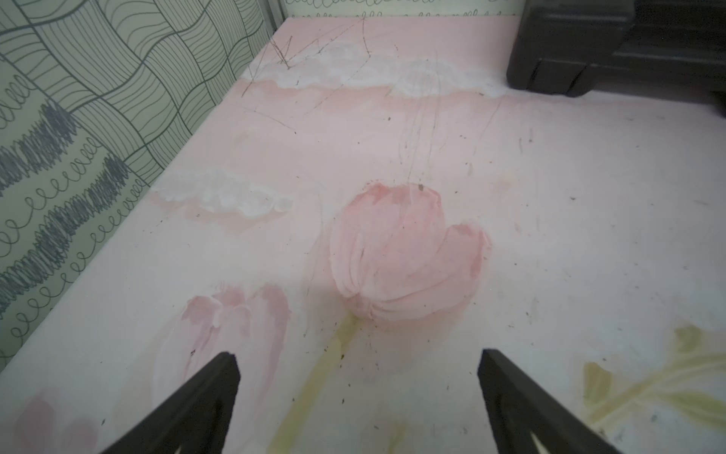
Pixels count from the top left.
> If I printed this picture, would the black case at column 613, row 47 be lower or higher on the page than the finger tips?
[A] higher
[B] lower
[A]
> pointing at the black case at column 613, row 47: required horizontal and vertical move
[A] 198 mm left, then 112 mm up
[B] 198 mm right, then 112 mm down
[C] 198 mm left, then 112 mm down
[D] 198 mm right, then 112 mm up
[D]
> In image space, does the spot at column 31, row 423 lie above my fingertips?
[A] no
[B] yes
[A]
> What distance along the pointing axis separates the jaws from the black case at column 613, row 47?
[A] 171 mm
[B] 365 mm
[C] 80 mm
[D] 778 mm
[A]
